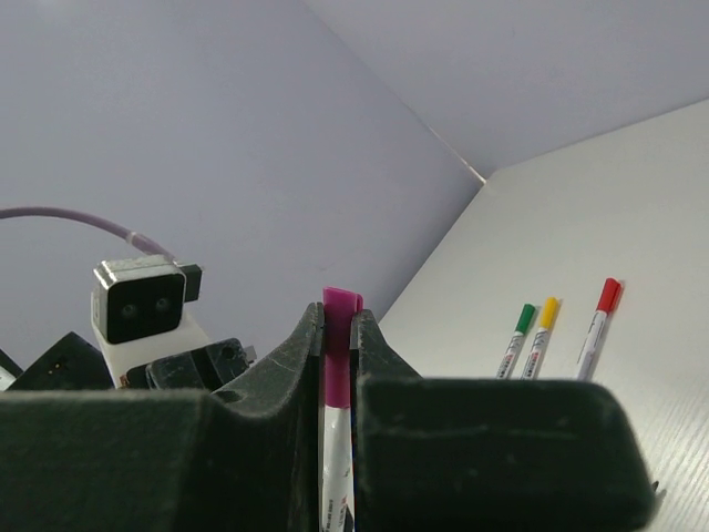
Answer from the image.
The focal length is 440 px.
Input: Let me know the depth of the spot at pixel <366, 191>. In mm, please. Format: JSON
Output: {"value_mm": 896}
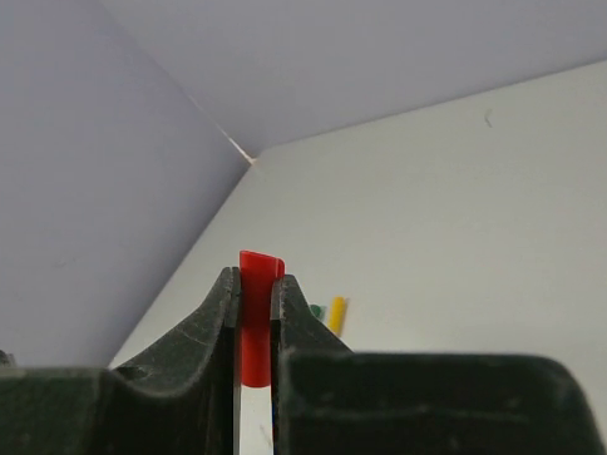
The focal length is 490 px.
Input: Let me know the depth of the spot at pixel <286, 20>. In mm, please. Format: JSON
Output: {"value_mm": 673}
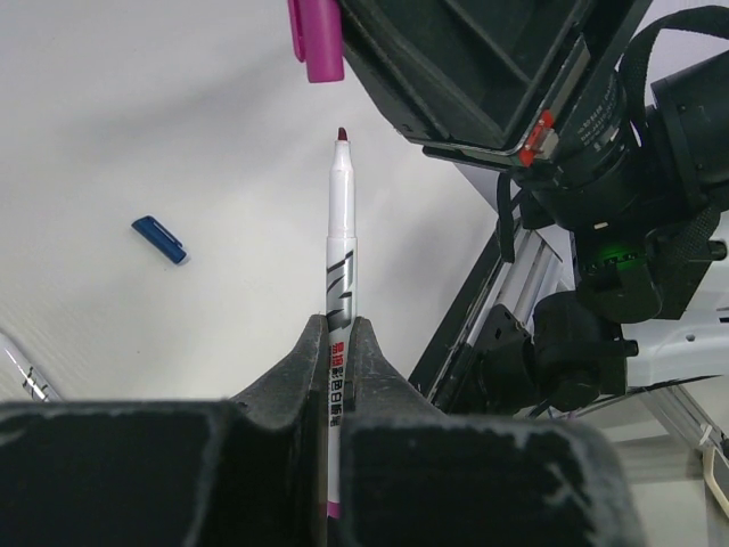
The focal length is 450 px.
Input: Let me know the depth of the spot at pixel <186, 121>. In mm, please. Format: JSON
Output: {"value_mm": 387}
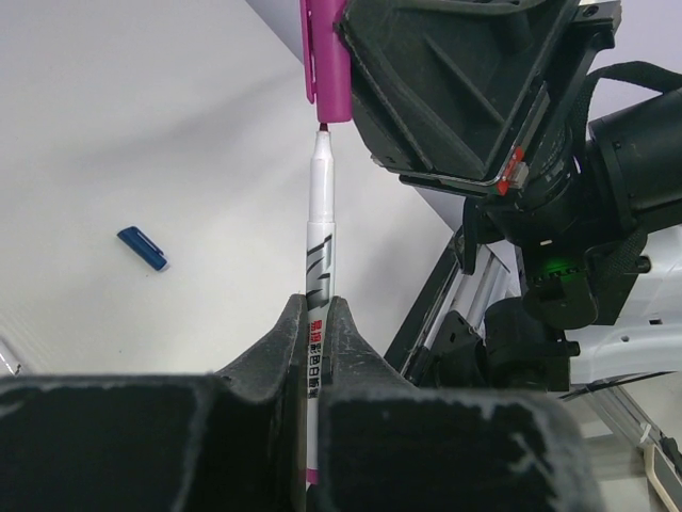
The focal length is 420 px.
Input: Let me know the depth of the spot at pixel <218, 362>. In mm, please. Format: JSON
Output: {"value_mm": 327}
